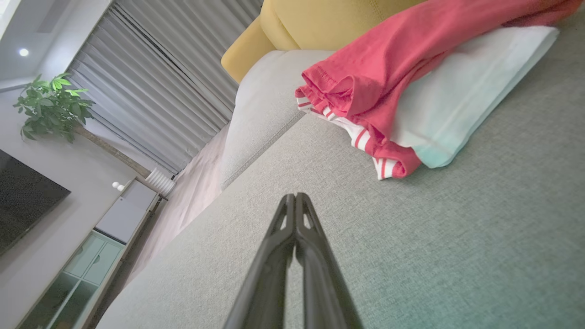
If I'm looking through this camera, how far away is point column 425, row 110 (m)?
0.17 m

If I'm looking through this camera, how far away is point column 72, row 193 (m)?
2.42 m

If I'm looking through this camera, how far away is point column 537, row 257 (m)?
0.10 m

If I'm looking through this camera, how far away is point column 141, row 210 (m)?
2.58 m

